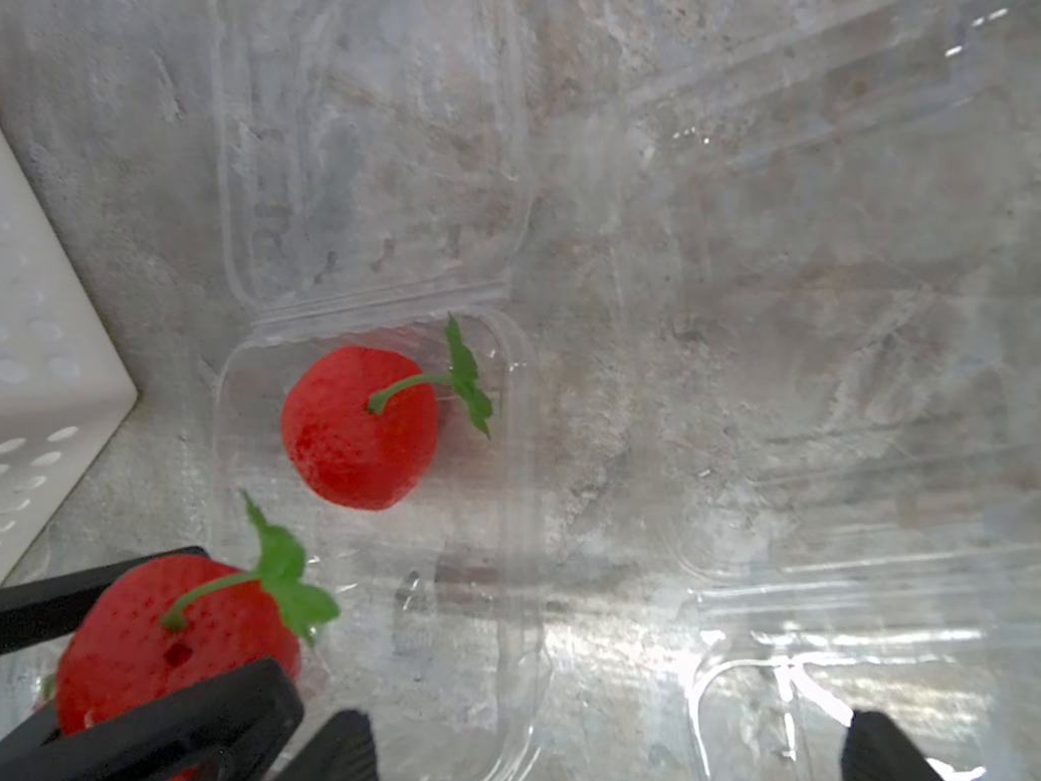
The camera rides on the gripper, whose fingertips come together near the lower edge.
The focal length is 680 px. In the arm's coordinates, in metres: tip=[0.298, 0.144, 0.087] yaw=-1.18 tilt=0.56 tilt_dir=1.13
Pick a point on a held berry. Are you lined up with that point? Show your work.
Held berry: at (157, 645)
Going straight down, the gripper lands at: (747, 564)
Gap right in the picture: about -0.089 m
Gap up in the picture: about 0.000 m
Picture right, in the arm's axes = (cos(yaw), sin(yaw)) = (cos(-1.18), sin(-1.18)) = (0.381, -0.925)
Picture up, in the arm's axes = (-sin(yaw), cos(yaw)) = (0.925, 0.381)
Move = gap right * picture right + gap up * picture up = -0.089 * (0.381, -0.925) + 0.000 * (0.925, 0.381) = (-0.034, 0.082) m
Target = tip + move = (0.298, 0.144) + (-0.034, 0.082) = (0.264, 0.226) m
Distance to move = sqrt((-0.034)^2 + 0.082^2) = 0.089 m
Lined up (within 0.02 m)? 0.089 >= 0.02, so no
